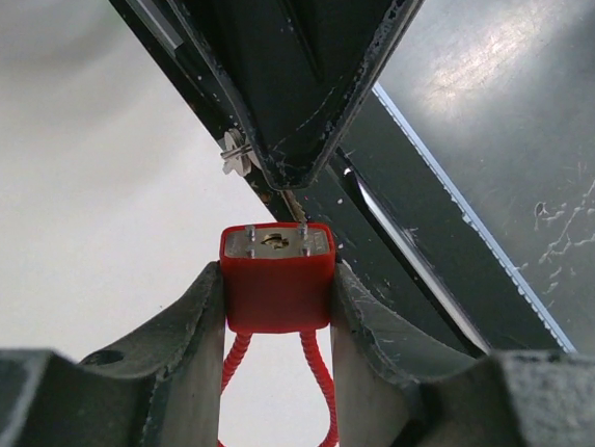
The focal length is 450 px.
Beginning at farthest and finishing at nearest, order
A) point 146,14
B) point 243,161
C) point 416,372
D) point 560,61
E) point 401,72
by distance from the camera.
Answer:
point 560,61 → point 401,72 → point 146,14 → point 243,161 → point 416,372

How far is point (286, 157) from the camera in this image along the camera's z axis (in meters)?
0.117

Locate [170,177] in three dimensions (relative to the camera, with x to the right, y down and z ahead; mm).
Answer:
(-103, -38, 360)

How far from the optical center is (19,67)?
0.337 meters

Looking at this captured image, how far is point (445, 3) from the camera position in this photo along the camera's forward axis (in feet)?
1.394

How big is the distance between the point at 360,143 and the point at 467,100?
11.9cm

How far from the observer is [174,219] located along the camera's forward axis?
0.359m

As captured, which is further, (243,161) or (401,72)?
(401,72)

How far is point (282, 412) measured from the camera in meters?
0.372

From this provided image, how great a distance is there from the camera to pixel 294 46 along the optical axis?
9.7 centimetres

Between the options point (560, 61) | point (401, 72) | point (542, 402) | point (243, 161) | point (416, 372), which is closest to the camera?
point (542, 402)

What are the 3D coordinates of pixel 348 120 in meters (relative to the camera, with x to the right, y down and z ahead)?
(0.012, -0.024, 0.106)

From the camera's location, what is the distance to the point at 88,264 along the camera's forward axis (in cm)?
34.1

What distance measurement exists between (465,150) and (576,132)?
13.0 centimetres

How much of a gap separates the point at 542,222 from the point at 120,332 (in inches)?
15.54

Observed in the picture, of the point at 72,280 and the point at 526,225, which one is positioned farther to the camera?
the point at 526,225

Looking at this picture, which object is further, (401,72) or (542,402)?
(401,72)

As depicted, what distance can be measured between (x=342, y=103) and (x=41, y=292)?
318 mm

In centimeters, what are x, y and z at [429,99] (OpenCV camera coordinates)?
(12.2, -11.5, 41.4)

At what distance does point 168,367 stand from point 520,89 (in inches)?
18.38

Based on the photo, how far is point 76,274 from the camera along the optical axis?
0.339 meters

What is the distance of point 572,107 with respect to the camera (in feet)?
1.482

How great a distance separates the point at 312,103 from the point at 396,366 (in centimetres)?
6.2
